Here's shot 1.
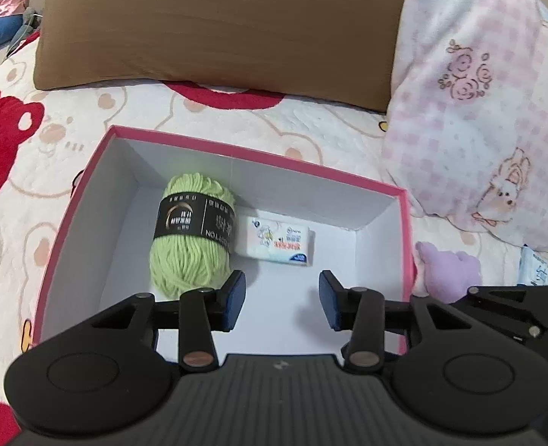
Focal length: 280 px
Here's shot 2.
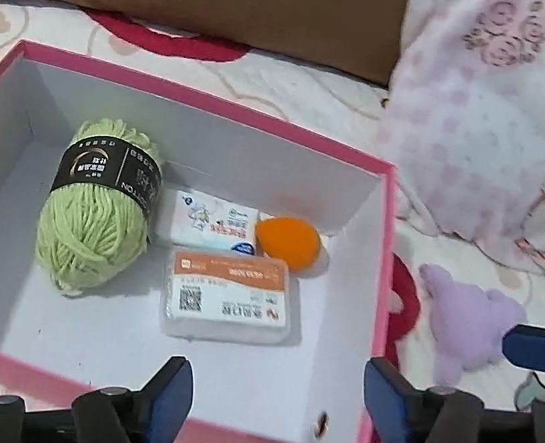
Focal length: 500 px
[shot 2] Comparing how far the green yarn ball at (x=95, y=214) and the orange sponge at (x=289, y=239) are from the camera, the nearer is the green yarn ball.
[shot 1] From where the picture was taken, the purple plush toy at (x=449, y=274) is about 30.7 cm away.
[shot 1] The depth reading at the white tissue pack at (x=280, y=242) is 29.4 cm.
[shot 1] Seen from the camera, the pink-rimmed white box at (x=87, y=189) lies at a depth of 20.3 cm.
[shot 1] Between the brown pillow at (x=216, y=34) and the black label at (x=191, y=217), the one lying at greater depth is the brown pillow.
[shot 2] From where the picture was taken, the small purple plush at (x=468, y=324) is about 39.4 cm away.
